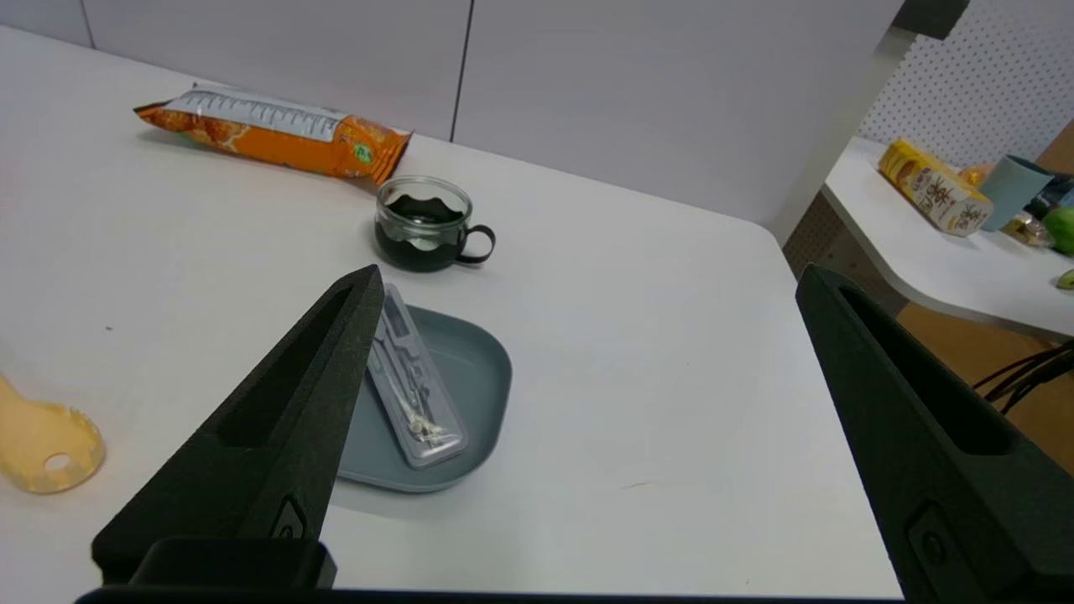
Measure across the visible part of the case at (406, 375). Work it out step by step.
True span ≈ 3.6 cm
Endpoints: (378, 389), (434, 363)
Apparent span = √((434 − 378)² + (389 − 363)²) = 62 px
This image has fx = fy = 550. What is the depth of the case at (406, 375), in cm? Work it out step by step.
Depth = focal length × true span ÷ apparent span = 550 × 3.6 ÷ 62 = 31.9 cm
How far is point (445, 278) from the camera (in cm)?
44.1
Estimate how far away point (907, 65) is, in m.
0.995
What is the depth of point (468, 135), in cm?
62.3
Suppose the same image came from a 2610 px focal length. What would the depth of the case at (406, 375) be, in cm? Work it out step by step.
Depth = focal length × true span ÷ apparent span = 2610 × 3.6 ÷ 62 = 151.5 cm
